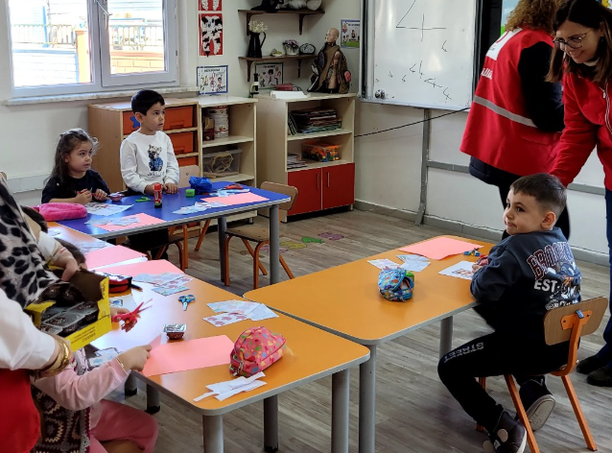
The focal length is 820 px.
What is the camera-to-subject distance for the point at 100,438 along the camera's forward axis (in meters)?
2.39

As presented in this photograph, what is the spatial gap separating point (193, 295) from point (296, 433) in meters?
0.78

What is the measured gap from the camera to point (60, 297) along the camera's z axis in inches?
64.2

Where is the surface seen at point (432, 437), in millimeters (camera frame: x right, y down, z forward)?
(484, 808, 3189)

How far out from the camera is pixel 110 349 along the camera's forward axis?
7.58 feet

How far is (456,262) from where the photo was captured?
332 cm

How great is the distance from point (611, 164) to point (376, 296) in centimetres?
130

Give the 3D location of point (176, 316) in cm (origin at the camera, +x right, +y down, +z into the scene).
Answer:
(-42, 29, 262)

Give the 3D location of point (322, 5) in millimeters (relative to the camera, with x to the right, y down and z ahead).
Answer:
(138, -1834, 6733)

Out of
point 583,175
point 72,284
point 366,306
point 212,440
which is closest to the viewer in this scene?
point 72,284

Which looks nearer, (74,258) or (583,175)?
(74,258)

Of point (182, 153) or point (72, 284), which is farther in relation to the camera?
point (182, 153)

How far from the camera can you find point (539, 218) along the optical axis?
289cm

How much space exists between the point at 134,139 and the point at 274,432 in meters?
2.12

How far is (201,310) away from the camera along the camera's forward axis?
267 centimetres

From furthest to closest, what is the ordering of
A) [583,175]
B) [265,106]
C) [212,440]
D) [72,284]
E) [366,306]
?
[265,106] > [583,175] > [366,306] > [212,440] > [72,284]

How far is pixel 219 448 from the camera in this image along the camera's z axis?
217cm

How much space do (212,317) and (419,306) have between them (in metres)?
0.71

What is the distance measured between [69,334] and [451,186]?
484cm

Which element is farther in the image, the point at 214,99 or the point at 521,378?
the point at 214,99

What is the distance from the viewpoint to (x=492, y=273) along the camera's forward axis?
9.34 ft

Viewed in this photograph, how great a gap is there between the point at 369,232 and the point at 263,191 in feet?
5.71

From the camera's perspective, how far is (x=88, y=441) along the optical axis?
2102mm
